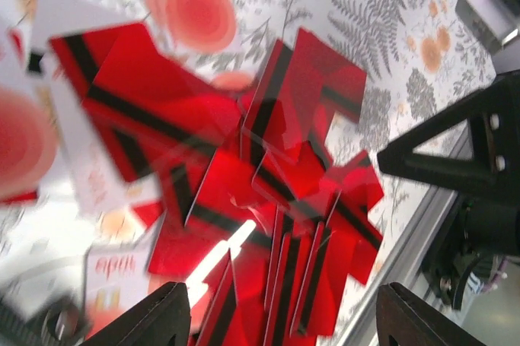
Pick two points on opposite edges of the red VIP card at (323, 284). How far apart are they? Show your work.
True size ≈ 8.4 cm
Edges: (310, 335), (338, 231)
Size in the image = sqrt((338 - 310)^2 + (335 - 231)^2) = 108 px
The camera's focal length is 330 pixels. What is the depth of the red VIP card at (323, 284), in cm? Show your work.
Distance = focal length * true size / size in the image = 330 * 8.4 / 108 = 25.7 cm
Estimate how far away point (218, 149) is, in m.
0.21
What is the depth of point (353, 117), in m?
0.30
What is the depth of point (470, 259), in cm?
38.1
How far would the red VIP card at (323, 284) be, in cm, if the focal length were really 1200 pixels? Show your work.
Distance = focal length * true size / size in the image = 1200 * 8.4 / 108 = 93.3 cm
